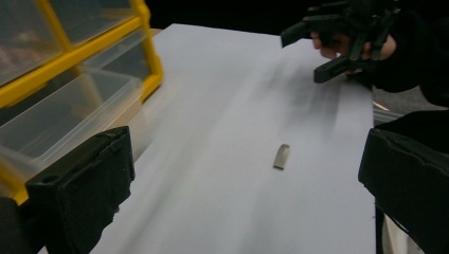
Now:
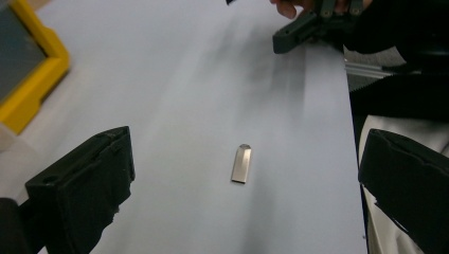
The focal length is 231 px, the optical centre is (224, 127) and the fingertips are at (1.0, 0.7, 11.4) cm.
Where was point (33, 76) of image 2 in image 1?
[141, 85]
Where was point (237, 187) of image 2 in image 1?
[277, 171]
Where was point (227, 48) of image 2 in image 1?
[276, 80]
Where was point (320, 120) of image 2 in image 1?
[347, 136]
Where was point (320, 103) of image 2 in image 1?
[349, 124]
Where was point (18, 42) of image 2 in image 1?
[135, 64]
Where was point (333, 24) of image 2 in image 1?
[358, 65]
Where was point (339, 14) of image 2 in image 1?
[363, 59]
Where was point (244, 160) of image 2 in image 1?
[284, 154]
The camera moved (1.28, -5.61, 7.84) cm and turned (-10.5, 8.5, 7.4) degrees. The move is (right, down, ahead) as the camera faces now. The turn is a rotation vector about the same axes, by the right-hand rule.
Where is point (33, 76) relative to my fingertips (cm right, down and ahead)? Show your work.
In image 1: (141, 85)
Lens distortion: small
Without the rotation = (141, 85) rotated by (10.5, -8.5, -7.4) degrees = (86, 50)
Disparity in x = 86 - 33 = 53 px
Pixels from centre = 86 - 224 = -138 px
Depth = (focal length * move right - pixels from centre * move ahead) / disparity = (231 * 1.28 - (-138) * 7.84) / 53 = (295.68 - (-1081.92)) / 53 = 1377.6 / 53 = 26.0 cm
Right of the camera: about -21.8 cm
Down from the camera: about -5.8 cm
Offset = (right, down, depth) - fingertips = (-21.8, -5.8, 26.0) - (1.0, 0.7, 11.4) = (-22.8, -6.5, 14.6) cm
Would closing now pinch that exact spot? no
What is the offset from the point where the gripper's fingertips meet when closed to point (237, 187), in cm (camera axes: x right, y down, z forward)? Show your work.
In image 1: (277, 171)
Lens distortion: small
Without the rotation = (277, 171) rotated by (10.5, -8.5, -7.4) degrees = (244, 123)
Disparity in y = 123 - 187 = -64 px
Pixels from centre = 123 - 127 = -4 px
Depth = (focal length * move down - pixels from centre * move ahead) / disparity = (231 * (-5.61) - (-4) * 7.84) / (-64) = (-1295.91 - (-31.36)) / (-64) = -1264.55 / (-64) = 19.8 cm
Right of the camera = (x - centre x) * depth / focal length = (237 - 224) * 19.8 / 231 = 1.1 cm
Down from the camera = (y - centre y) * depth / focal length = (187 - 127) * 19.8 / 231 = 5.1 cm
Offset = (right, down, depth) - fingertips = (1.1, 5.1, 19.8) - (1.0, 0.7, 11.4) = (0.1, 4.4, 8.4) cm
Would closing now pinch that exact spot? no
